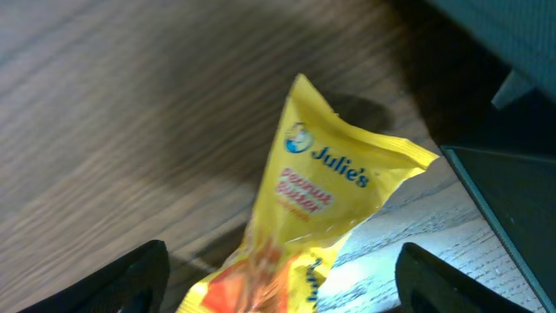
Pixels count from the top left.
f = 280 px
**Need the farther of the surface at (420, 274) and the surface at (411, 98) from the camera.**
The surface at (411, 98) is the more distant one.

**The surface at (44, 43) — depth? A rough figure will do.**
Approximately 6 in.

**Tell me which of the surface at (137, 265) and the surface at (218, 149) sits nearer to the lens.**
The surface at (137, 265) sits closer.

**what is distance of the surface at (238, 133) to the camera
A rough figure will do.**
The depth is 6 in.

**What distance is there between the surface at (420, 274) and the surface at (44, 43)? A rough figure will do.**
Looks like 8 in.

